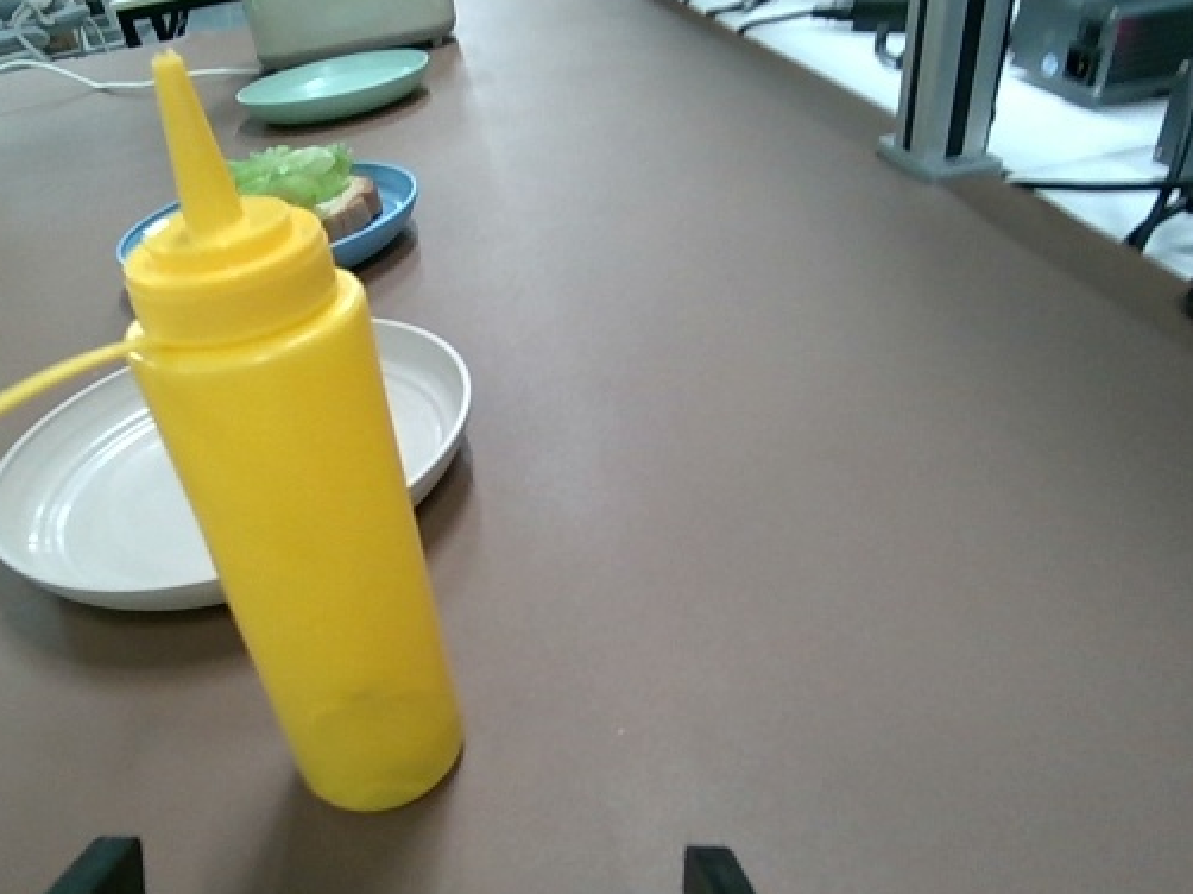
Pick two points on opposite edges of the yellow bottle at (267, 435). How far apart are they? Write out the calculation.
Physical size ~ 4.3 cm
Endpoints: (179, 472), (381, 388)
Size in the image = sqrt((381 - 179)**2 + (472 - 388)**2) = 219 px
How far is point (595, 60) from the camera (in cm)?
91.3
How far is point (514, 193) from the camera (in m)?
0.626
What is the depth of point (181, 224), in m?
0.164
